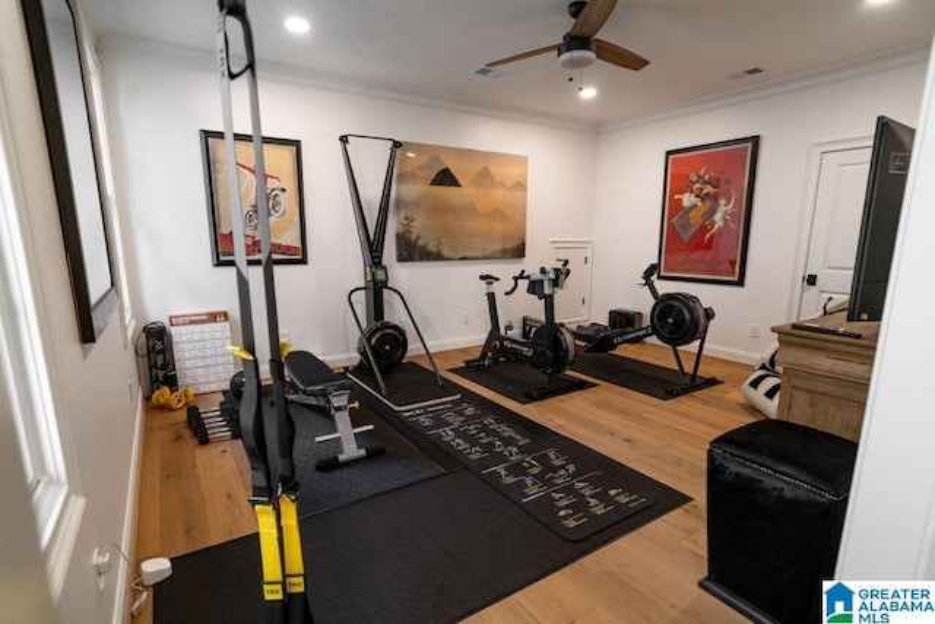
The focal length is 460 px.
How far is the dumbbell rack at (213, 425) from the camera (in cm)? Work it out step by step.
Edge pixels: (187, 425), (239, 417)
Real size ≈ 35.5 cm
Apparent size = √((239 - 187)² + (425 - 417)²) = 53 px
Distance = focal length · real size / apparent size = 460 · 35.5 / 53 = 308.1 cm
